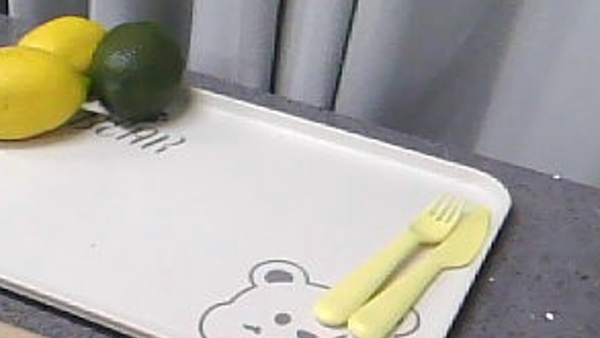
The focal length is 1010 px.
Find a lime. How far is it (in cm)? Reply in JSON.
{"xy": [136, 70], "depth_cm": 70.1}
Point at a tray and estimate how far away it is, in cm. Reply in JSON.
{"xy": [195, 232], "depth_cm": 62.3}
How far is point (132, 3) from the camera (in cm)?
84.0
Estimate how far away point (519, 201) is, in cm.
69.6
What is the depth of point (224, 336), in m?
0.543
